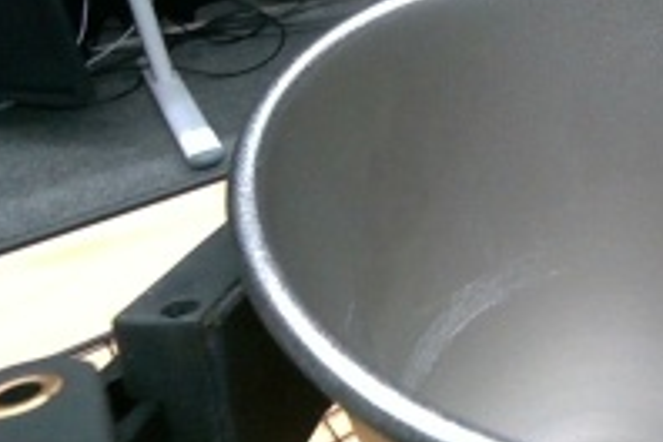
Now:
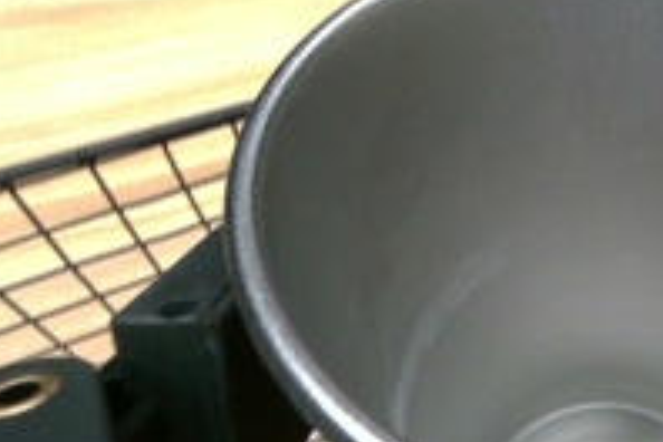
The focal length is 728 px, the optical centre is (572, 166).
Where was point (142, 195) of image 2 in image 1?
hidden
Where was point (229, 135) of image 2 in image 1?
hidden
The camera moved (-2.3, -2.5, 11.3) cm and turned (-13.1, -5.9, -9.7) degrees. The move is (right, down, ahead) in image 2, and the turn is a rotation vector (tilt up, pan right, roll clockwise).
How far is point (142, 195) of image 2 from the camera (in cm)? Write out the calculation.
In image 1: hidden, so can't triangulate
Estimated depth: about 21.7 cm
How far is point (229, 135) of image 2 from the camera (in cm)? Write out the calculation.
In image 1: hidden, so can't triangulate
Estimated depth: about 23.4 cm
